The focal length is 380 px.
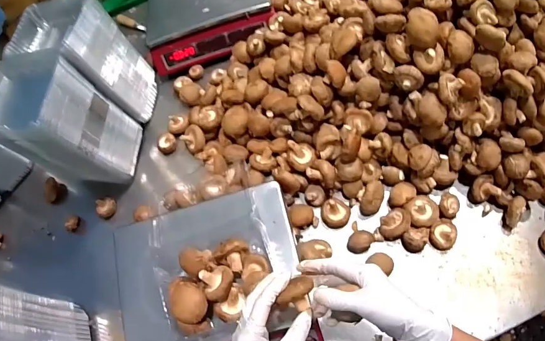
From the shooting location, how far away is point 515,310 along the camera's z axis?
512 millimetres

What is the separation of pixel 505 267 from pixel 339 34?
19.19 inches

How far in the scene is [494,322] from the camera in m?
0.51

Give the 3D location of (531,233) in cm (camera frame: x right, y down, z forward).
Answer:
(46.1, 10.6, 56.1)

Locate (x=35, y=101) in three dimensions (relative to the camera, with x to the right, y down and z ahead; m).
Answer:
(-0.383, -0.116, 0.524)

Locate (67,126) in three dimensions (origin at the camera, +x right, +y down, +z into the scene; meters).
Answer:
(-0.320, -0.073, 0.534)

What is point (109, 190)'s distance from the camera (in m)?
0.79

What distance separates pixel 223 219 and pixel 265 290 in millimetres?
188

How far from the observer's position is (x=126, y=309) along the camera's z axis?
0.53 meters

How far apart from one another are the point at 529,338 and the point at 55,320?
1220mm

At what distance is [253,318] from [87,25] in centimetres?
52.7

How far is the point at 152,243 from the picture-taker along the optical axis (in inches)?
21.11

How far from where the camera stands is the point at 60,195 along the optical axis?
0.80 m

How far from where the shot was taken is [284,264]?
1.726ft

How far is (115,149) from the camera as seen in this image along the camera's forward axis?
68.3 centimetres

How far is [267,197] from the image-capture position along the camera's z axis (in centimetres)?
57.1
